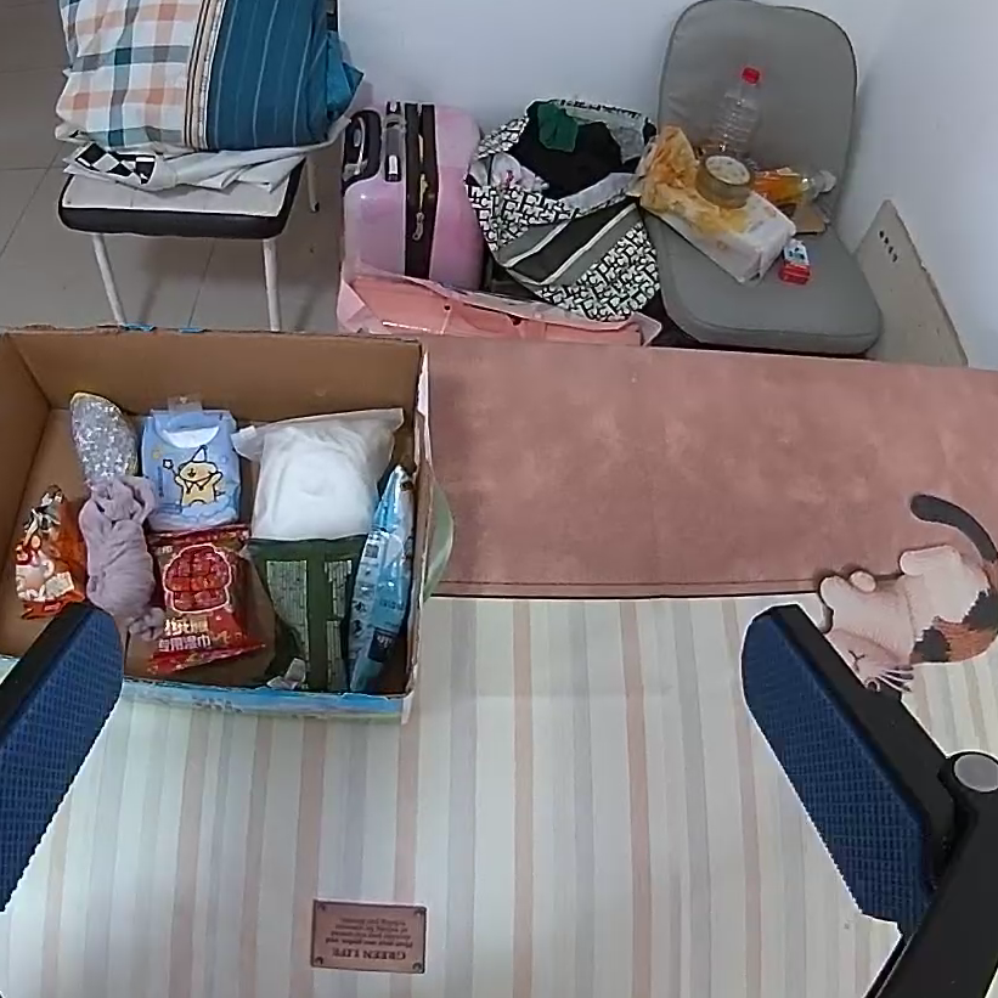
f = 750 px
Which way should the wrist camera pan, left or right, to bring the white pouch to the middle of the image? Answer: left
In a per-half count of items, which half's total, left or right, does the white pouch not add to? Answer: right
